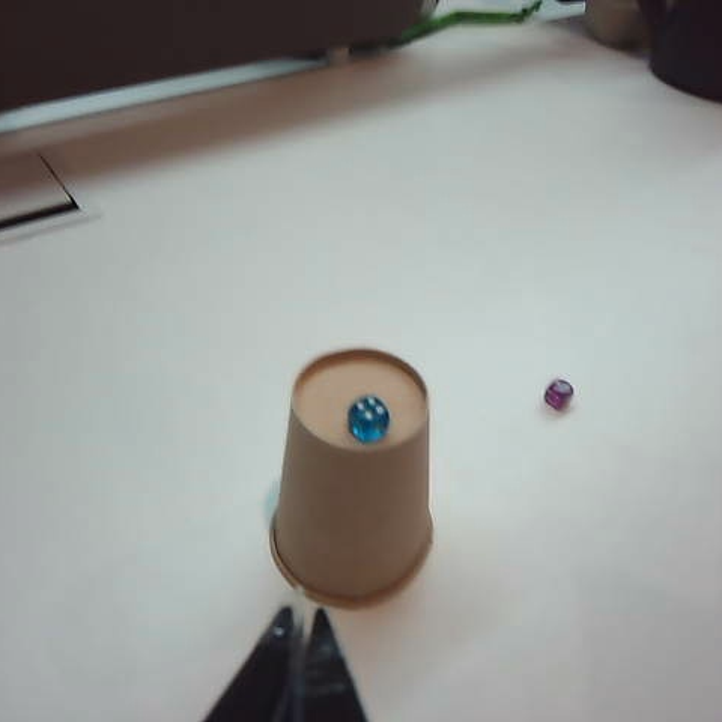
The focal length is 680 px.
- tool tip to the tan paper cup along axis: 14.3 cm
- the tan paper cup offset from gripper (L/R): right by 0.2 cm
